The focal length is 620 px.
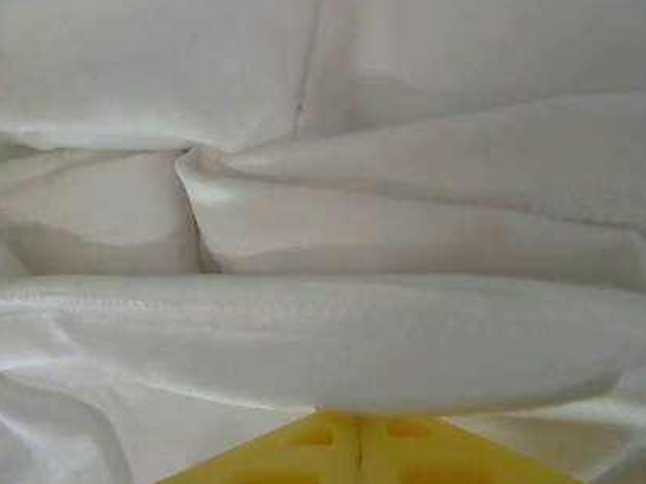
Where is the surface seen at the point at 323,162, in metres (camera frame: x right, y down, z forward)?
(0.000, -0.015, 0.118)

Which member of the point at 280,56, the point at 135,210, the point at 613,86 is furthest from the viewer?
the point at 135,210

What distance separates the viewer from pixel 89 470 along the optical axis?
173 mm

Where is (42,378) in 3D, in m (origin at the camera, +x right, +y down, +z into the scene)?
(-0.076, 0.037, 0.173)

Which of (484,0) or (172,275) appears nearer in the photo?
(484,0)

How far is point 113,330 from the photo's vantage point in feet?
0.47

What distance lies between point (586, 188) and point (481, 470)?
50 millimetres

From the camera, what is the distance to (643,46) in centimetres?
9.1

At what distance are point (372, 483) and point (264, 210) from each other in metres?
0.07

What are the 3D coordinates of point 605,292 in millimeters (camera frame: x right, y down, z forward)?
(45, 8, 97)

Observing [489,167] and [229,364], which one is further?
[229,364]

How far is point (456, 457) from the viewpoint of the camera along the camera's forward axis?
0.243 ft

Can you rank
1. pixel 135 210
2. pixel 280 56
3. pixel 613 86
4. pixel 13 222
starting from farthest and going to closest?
pixel 13 222
pixel 135 210
pixel 280 56
pixel 613 86

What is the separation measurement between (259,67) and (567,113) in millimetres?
60

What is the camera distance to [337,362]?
11.3 cm

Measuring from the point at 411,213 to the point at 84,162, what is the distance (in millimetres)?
87

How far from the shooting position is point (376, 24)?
0.377 feet

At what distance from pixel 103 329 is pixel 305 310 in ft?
0.18

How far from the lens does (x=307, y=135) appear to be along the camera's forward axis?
122mm

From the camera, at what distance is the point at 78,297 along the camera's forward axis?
5.77 inches

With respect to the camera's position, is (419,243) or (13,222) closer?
(419,243)

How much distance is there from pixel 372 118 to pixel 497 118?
25mm

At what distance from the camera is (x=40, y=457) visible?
18.4 cm
